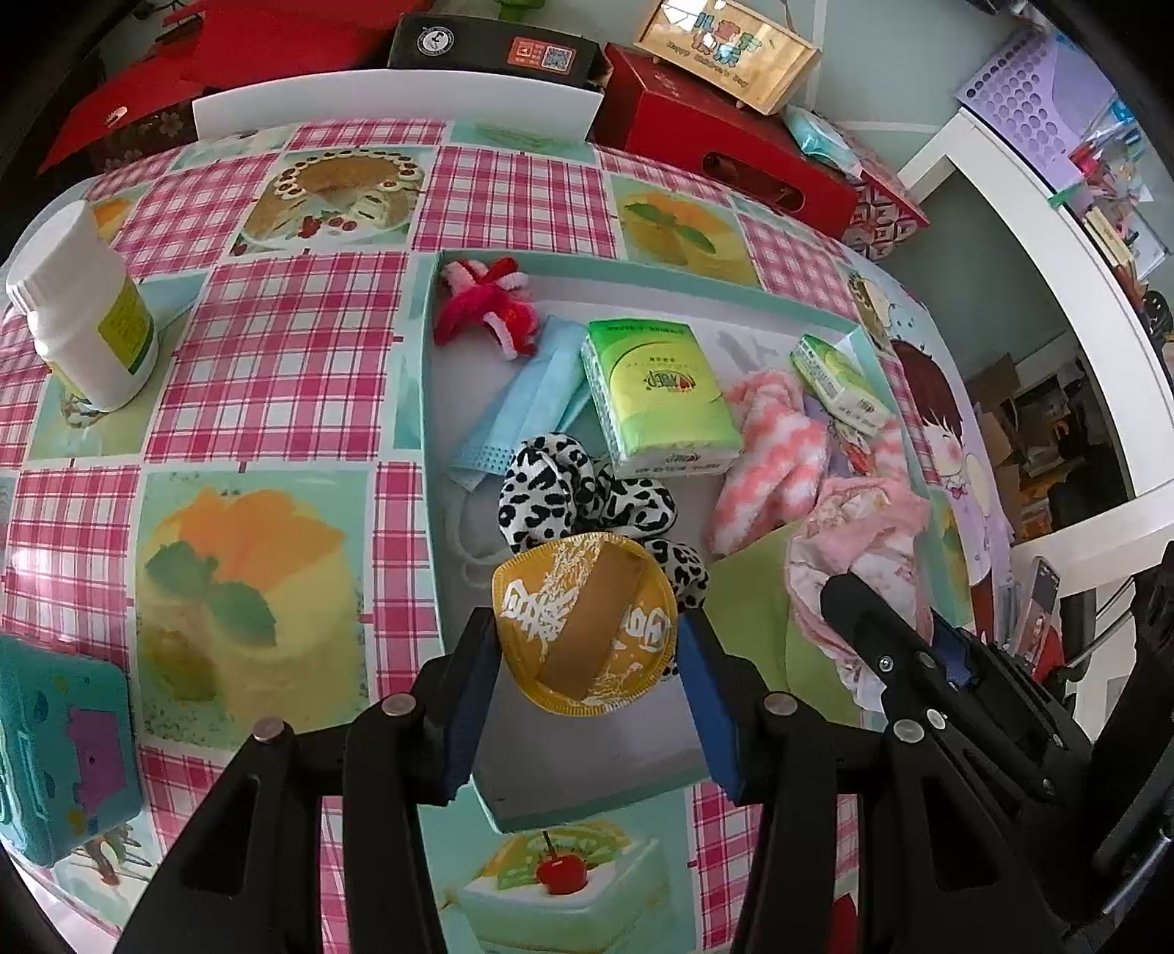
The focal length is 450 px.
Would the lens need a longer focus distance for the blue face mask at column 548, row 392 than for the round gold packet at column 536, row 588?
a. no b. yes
b
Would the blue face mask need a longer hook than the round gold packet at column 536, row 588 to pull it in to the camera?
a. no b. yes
b
